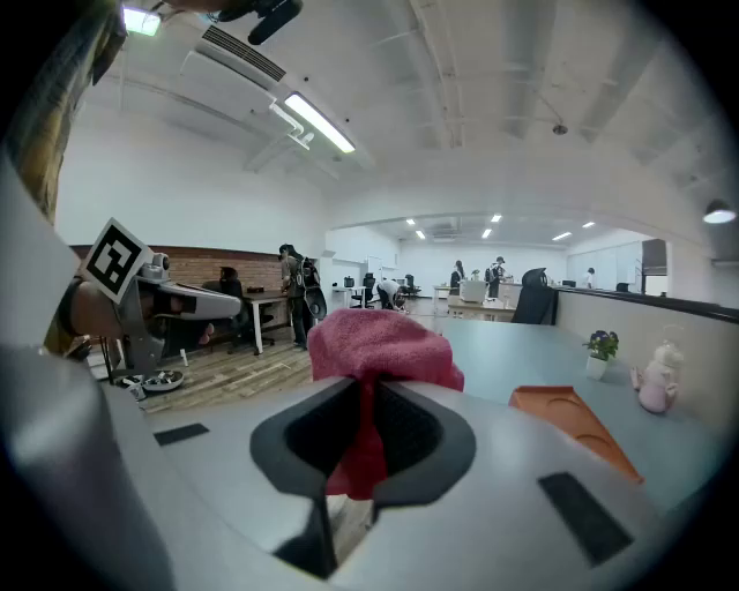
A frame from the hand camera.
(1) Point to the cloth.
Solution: 381,346
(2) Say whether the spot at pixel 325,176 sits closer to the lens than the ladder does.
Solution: not visible
